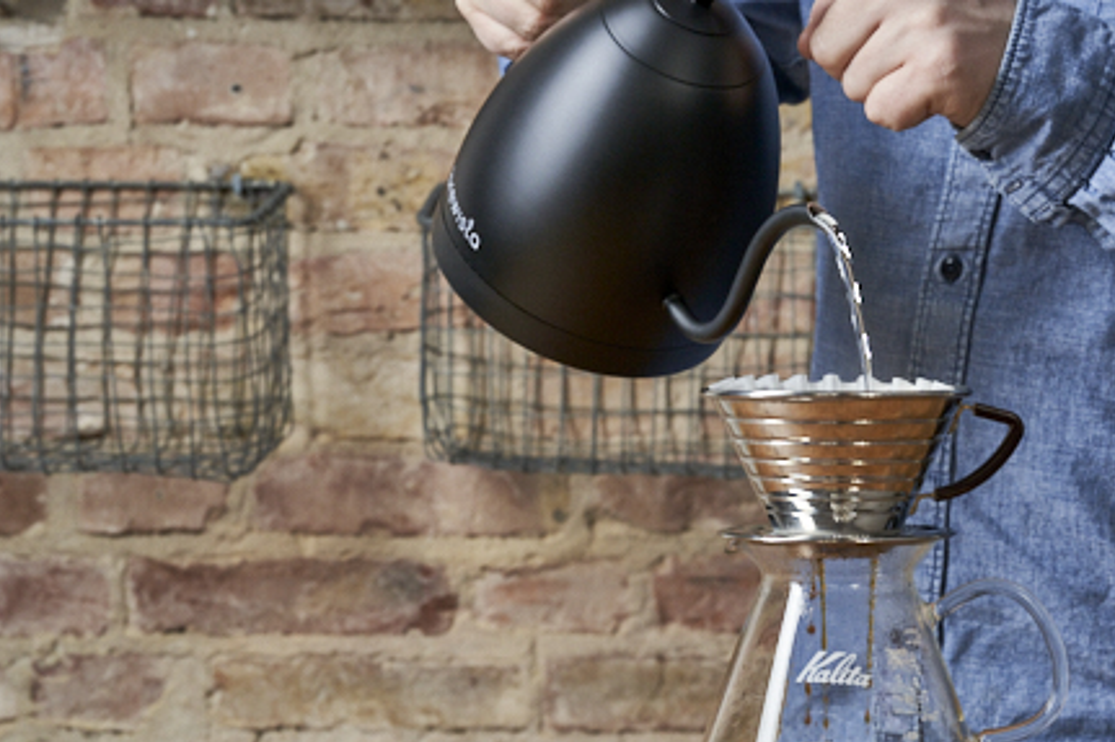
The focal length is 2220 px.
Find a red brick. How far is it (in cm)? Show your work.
Location: (291, 598)
Edge pixels: (130, 595), (456, 598)
Span in pixels = sqrt((456 - 130)^2 + (598 - 595)^2) = 326 px
Actual span: about 23.7 cm
Distance from the camera = focal length * actual span / span in pixels = 2220 * 23.7 / 326 = 161.4 cm
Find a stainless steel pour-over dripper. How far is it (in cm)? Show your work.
Location: (849, 453)
Edge pixels: (741, 456), (1015, 448)
Span in pixels = sqrt((1015 - 741)^2 + (456 - 448)^2) = 274 px
Actual span: about 10.6 cm
Distance from the camera = focal length * actual span / span in pixels = 2220 * 10.6 / 274 = 85.9 cm
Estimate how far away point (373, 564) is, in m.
1.611
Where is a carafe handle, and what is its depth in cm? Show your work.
Location: (1051, 650)
Edge pixels: (989, 577), (1041, 730)
Span in pixels = sqrt((1041 - 989)^2 + (730 - 577)^2) = 162 px
Actual span: about 6.5 cm
Distance from the camera = focal length * actual span / span in pixels = 2220 * 6.5 / 162 = 89.1 cm
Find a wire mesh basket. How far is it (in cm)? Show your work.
Location: (585, 404)
Edge pixels: (425, 409), (808, 358)
Span in pixels = sqrt((808 - 425)^2 + (409 - 358)^2) = 386 px
Actual span: about 27.7 cm
Distance from the camera = focal length * actual span / span in pixels = 2220 * 27.7 / 386 = 159.3 cm
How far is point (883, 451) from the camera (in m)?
0.856
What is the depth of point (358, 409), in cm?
159.8
